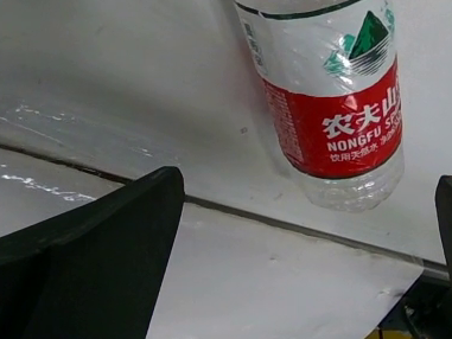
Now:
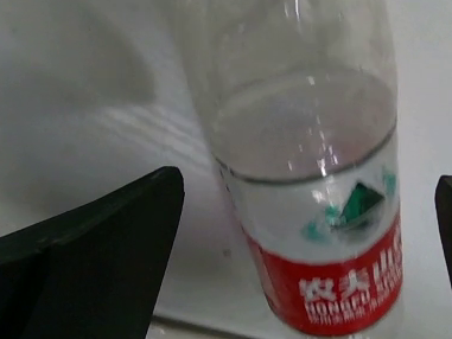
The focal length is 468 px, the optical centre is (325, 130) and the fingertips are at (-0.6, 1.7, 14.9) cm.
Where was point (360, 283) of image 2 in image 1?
[373, 118]
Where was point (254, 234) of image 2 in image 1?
[280, 78]
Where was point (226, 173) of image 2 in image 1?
[253, 19]
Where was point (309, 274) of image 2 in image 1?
[331, 110]
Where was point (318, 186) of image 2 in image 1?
[336, 17]
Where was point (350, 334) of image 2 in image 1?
[364, 174]
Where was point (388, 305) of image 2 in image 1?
[394, 144]
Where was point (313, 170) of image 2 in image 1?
[330, 3]
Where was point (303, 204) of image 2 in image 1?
[323, 36]
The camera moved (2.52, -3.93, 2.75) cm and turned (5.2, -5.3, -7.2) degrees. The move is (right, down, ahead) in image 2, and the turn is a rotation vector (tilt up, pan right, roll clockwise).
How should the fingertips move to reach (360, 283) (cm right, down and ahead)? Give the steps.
In image 1: (373, 118)
Lens distortion: small
Without the rotation = (373, 118) rotated by (-5.2, 5.3, 7.2) degrees = (416, 170)
Shift in y = 170 − 283 = -113 px
Pixels from centre = 170 − 130 = 40 px
Depth = (focal length × move down − pixels from centre × move ahead) ÷ shift = (468 × (-3.93) − 40 × 2.75) ÷ (-113) = (-1839.24 − 110) ÷ (-113) = -1949.24 ÷ (-113) = 17.2 cm
Right of the camera = (x − centre x) × depth ÷ focal length = (360 − 325) × 17.2 ÷ 468 = 1.3 cm
Down from the camera = (y − centre y) × depth ÷ focal length = (283 − 130) × 17.2 ÷ 468 = 5.6 cm
From the fingertips = (right, down, depth) − fingertips = (1.3, 5.6, 17.2) − (-0.6, 1.7, 14.9) = (1.9, 3.9, 2.3) cm
Between the fingers? no
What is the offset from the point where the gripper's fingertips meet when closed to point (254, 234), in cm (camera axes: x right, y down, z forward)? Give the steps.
In image 1: (280, 78)
Lens distortion: small
Without the rotation = (280, 78) rotated by (-5.2, 5.3, 7.2) degrees = (328, 118)
Shift in y = 118 − 234 = -116 px
Pixels from centre = 118 − 130 = -12 px
Depth = (focal length × move down − pixels from centre × move ahead) ÷ shift = (468 × (-3.93) − (-12) × 2.75) ÷ (-116) = (-1839.24 − (-33)) ÷ (-116) = -1806.24 ÷ (-116) = 15.6 cm
Right of the camera = (x − centre x) × depth ÷ focal length = (254 − 325) × 15.6 ÷ 468 = -2.4 cm
Down from the camera = (y − centre y) × depth ÷ focal length = (234 − 130) × 15.6 ÷ 468 = 3.5 cm
From the fingertips = (right, down, depth) − fingertips = (-2.4, 3.5, 15.6) − (-0.6, 1.7, 14.9) = (-1.8, 1.8, 0.7) cm
Between the fingers? maybe
